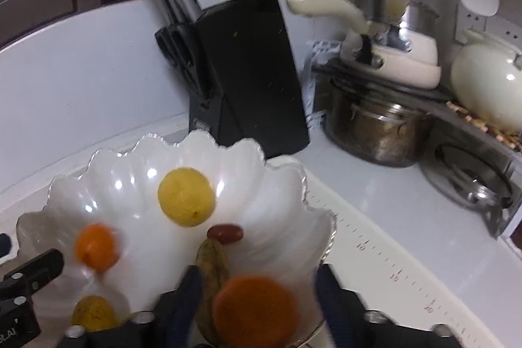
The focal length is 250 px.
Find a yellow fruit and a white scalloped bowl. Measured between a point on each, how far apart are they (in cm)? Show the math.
Yellow fruit: pixel (184, 193), depth ≈ 21.5 cm
White scalloped bowl: pixel (289, 237), depth ≈ 20.2 cm
Offset in the image plane ≈ 9.8 cm
Depth offset = 21.5 - 20.2 = 1.3 cm
Straight-line distance = √(offset in the image plane² + depth offset²) = √(9.8² + 1.3²) = 9.9 cm
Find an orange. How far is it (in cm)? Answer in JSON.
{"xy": [255, 314], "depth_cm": 13.2}
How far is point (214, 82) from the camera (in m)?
0.232
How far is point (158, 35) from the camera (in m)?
0.216
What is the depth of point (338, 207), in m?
0.284
